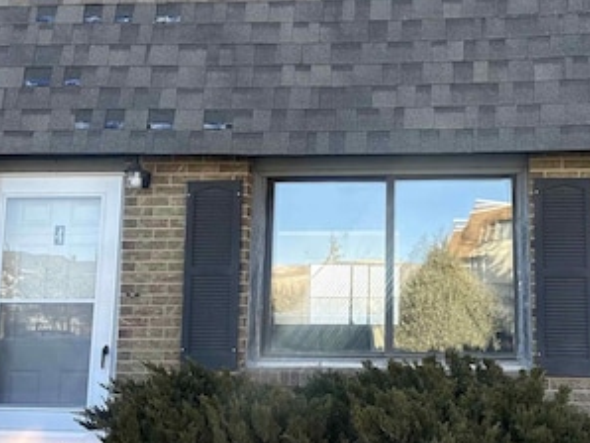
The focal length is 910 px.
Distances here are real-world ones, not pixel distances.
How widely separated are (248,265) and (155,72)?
4.47ft

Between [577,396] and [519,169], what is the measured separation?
1.42m

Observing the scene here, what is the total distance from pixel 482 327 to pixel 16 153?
10.2ft

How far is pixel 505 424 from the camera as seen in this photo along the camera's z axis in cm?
404

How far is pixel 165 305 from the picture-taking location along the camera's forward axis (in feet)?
19.2

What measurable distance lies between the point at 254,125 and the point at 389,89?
2.80 feet

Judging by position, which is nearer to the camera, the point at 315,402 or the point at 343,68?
the point at 315,402

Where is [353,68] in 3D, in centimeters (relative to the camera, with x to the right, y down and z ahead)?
(36, -95, 561)

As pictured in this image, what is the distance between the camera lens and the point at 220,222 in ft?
19.0

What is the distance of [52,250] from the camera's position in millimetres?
6199

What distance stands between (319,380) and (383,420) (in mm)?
815

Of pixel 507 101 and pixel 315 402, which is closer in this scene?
pixel 315 402

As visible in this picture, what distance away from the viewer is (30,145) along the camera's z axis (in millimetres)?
5869

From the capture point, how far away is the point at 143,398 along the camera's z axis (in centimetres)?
433

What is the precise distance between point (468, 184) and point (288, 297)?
1.37m

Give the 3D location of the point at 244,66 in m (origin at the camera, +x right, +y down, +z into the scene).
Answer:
(-0.31, -0.98, 5.75)

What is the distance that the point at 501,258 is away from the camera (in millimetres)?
5668

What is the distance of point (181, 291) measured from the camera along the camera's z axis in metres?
5.83

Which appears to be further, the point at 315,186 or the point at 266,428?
the point at 315,186

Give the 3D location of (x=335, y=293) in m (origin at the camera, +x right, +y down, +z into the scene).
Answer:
(0.27, 0.46, 5.87)

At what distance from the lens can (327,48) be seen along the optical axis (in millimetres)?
5676
